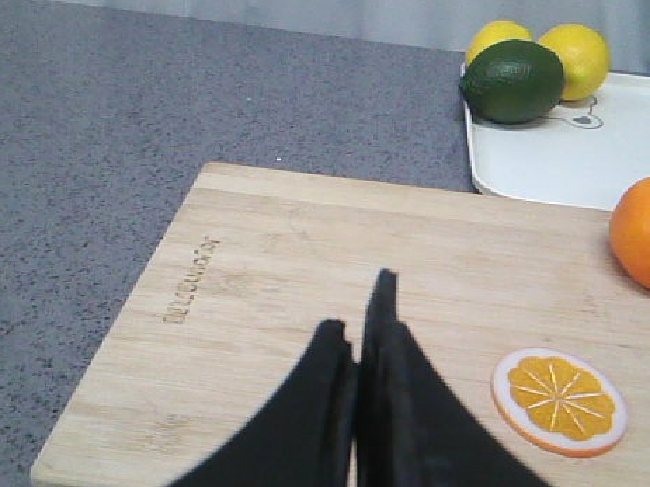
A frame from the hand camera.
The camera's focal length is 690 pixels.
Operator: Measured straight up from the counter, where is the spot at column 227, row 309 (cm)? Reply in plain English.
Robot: It's 1.7 cm up.
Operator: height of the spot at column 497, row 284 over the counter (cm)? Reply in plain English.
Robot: It's 1.6 cm up.
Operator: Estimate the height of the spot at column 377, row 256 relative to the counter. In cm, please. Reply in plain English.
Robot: It's 1.7 cm up.
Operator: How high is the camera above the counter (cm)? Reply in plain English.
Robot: It's 24.3 cm up.
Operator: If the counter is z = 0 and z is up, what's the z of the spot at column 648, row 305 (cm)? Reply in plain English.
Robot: Its height is 1.5 cm.
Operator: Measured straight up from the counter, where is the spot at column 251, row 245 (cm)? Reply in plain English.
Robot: Its height is 1.7 cm.
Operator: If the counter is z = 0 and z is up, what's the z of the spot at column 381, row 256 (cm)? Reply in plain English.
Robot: It's 1.7 cm up.
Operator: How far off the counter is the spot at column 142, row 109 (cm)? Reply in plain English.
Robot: It's 0.0 cm up.
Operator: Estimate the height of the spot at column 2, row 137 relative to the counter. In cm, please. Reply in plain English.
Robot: Its height is 0.0 cm.
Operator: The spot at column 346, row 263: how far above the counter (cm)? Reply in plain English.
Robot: It's 1.7 cm up.
